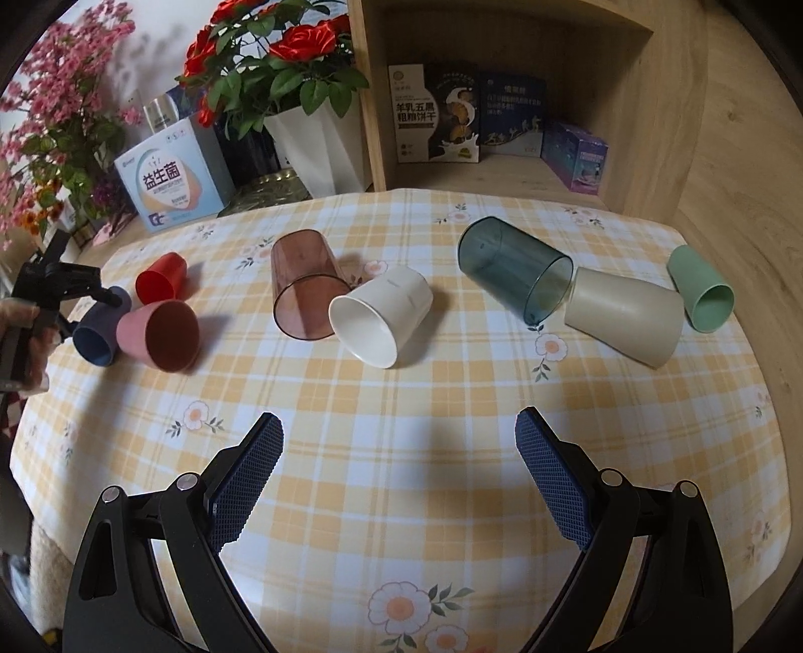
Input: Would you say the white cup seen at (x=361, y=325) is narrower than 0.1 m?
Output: Yes.
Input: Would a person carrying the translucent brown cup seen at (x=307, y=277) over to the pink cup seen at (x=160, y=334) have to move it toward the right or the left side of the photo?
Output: Left.
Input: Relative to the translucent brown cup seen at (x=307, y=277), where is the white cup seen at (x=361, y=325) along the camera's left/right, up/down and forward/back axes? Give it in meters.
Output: 0.038 m to the right, then 0.036 m down, then 0.026 m forward.
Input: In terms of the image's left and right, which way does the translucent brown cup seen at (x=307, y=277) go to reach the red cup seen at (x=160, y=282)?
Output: Left.
